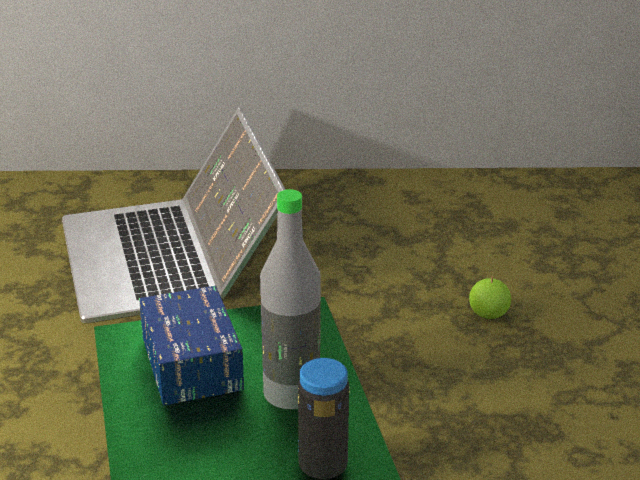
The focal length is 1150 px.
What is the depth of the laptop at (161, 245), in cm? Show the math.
Real size: about 35.0 cm
Edges: (77, 298), (276, 175)
Size in the image = sqrt((276 - 77)^2 + (298 - 175)^2) = 234 px
Depth = focal length * real size / size in the image = 1150 * 35.0 / 234 = 172.0 cm
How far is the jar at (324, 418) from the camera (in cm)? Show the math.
Real size: about 5.9 cm
Edges: (298, 418), (348, 418)
Size in the image = 348 - 298 = 50 px
Depth = focal length * real size / size in the image = 1150 * 5.9 / 50 = 135.7 cm
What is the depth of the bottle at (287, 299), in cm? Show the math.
Real size: about 7.3 cm
Edges: (261, 299), (319, 299)
Size in the image = 319 - 261 = 58 px
Depth = focal length * real size / size in the image = 1150 * 7.3 / 58 = 144.7 cm
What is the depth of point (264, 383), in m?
1.52
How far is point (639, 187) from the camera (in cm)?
202.9
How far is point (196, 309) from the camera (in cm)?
158.0
